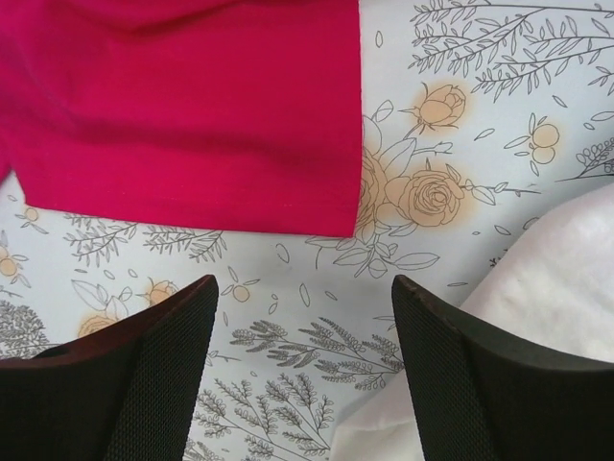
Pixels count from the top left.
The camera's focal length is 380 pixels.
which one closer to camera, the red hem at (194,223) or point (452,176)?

point (452,176)

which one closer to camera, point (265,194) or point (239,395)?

point (265,194)

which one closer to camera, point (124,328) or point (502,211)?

point (124,328)

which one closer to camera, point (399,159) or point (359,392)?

point (399,159)

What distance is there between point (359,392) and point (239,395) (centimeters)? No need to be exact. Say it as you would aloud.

seven centimetres

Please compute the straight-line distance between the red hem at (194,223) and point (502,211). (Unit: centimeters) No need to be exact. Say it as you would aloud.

fifteen centimetres

